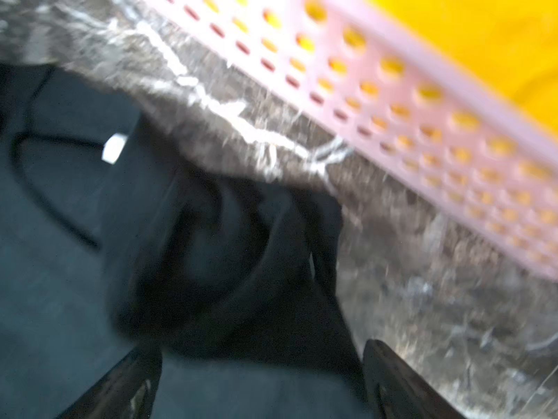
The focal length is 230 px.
### Q: in the tool frame, how should the end effector translate to align with the black cloth at (216, 256)?
Left: 2.5 cm; up: 0.9 cm

### How far ahead of the fingertips is the black cloth at (216, 256), measured along the gripper's pointing direction?
Around 4.6 cm

